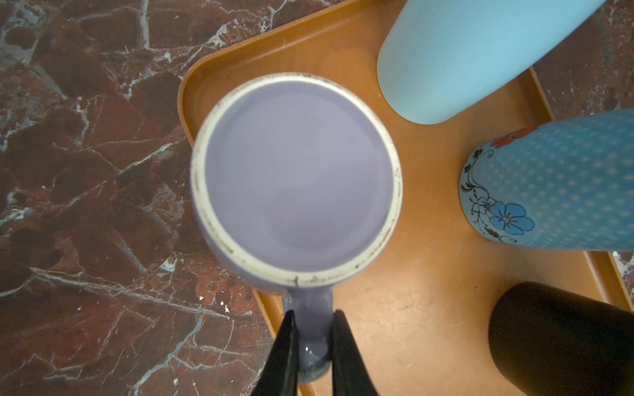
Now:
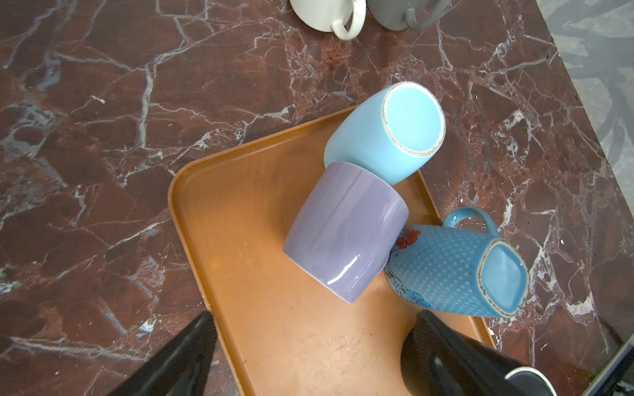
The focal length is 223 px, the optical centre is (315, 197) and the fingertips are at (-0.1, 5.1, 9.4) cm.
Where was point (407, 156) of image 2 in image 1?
out of view
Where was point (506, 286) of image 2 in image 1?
out of view
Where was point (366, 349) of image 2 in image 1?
[440, 312]
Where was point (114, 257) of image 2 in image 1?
[125, 184]
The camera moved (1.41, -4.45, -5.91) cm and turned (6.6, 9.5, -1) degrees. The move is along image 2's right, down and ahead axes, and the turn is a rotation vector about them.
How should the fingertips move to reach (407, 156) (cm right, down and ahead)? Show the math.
In image 1: out of view, so can't triangulate
Depth ≈ 16.7 cm
Right of the camera ≈ 6.9 cm
Down from the camera ≈ -2.8 cm
Offset = (right, down, depth) - fingertips = (6.9, -2.8, 16.7) - (-0.1, 5.1, 9.4) = (7.0, -7.9, 7.3) cm
Between the fingers? no
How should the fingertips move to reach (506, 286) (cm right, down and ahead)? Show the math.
In image 1: out of view, so can't triangulate
Depth ≈ 16.9 cm
Right of the camera ≈ 14.5 cm
Down from the camera ≈ 6.3 cm
Offset = (right, down, depth) - fingertips = (14.5, 6.3, 16.9) - (-0.1, 5.1, 9.4) = (14.6, 1.2, 7.5) cm
Between the fingers? no
